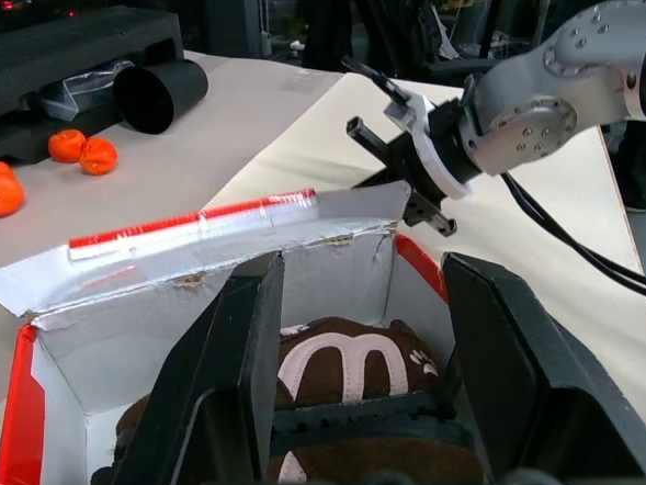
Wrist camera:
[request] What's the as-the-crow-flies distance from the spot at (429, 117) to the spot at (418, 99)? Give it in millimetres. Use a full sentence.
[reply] A string stretched from the spot at (429, 117) to the spot at (418, 99) would measure 18 millimetres.
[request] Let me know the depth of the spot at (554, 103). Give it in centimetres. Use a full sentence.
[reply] The distance between the lens and the spot at (554, 103) is 23.9 centimetres.
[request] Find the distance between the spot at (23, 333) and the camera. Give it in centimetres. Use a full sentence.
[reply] The distance between the lens and the spot at (23, 333) is 17.5 centimetres.
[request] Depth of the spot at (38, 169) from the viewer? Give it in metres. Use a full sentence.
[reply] The distance from the camera to the spot at (38, 169) is 0.437 metres.
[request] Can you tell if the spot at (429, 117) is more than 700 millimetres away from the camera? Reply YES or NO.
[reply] NO
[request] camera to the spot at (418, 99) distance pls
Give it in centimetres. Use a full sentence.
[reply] In camera coordinates, the spot at (418, 99) has a depth of 29.3 centimetres.
